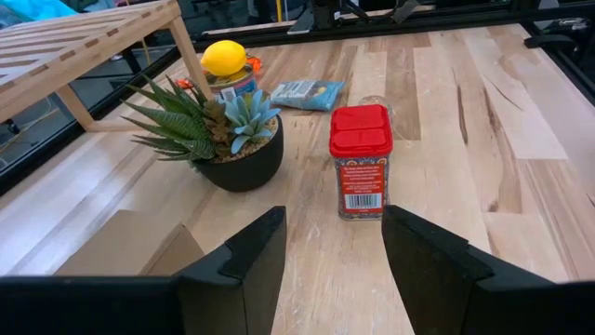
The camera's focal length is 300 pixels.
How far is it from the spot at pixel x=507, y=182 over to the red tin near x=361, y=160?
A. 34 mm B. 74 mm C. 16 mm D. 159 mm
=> D.
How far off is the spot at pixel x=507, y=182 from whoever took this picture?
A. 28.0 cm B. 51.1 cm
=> A.
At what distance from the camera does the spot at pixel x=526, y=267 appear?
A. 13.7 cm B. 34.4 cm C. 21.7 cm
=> C.
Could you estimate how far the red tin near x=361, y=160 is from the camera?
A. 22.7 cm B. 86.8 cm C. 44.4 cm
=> A.
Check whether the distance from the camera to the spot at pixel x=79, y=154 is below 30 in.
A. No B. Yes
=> B.
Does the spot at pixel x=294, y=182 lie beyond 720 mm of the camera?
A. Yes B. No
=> B.
